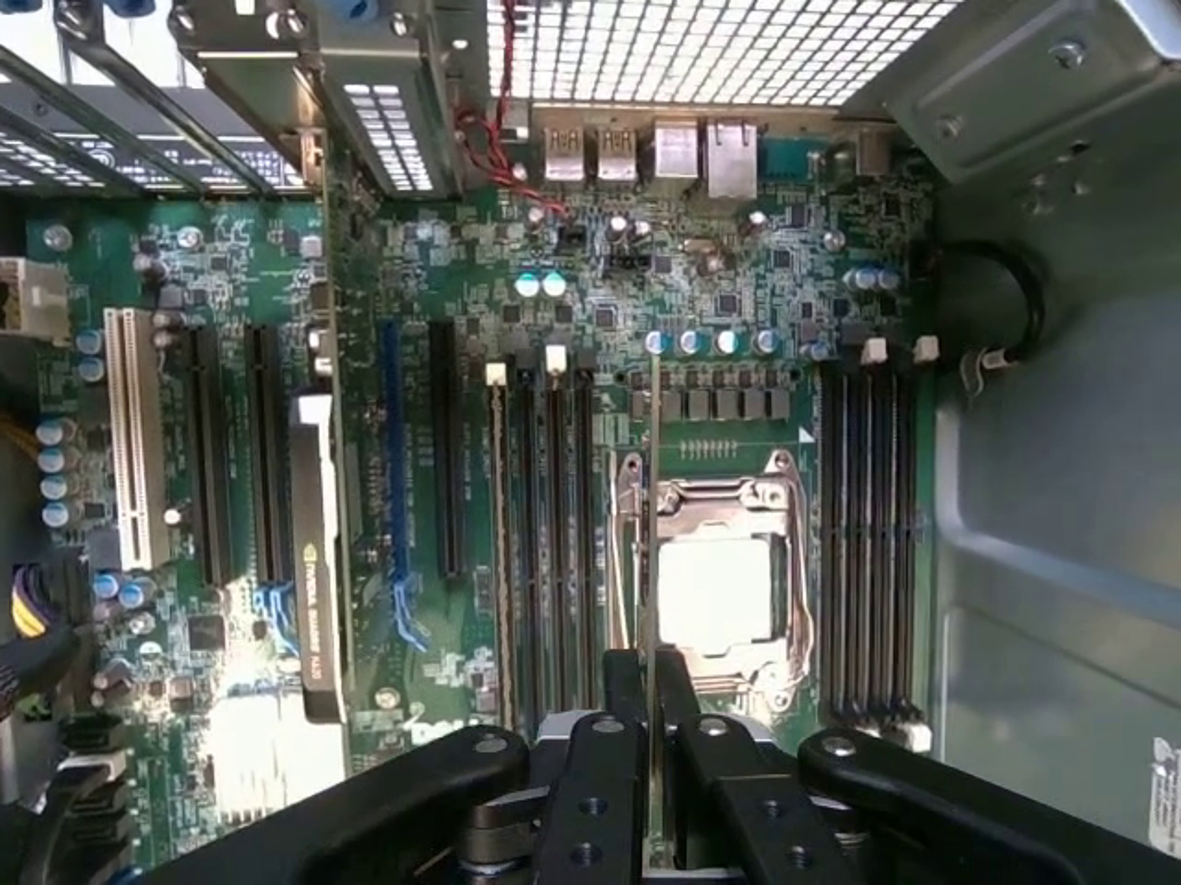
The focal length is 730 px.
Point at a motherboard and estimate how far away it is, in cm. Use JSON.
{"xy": [358, 434], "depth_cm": 20.6}
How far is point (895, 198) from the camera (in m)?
0.28
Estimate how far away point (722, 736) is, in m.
0.11
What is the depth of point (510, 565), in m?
0.26
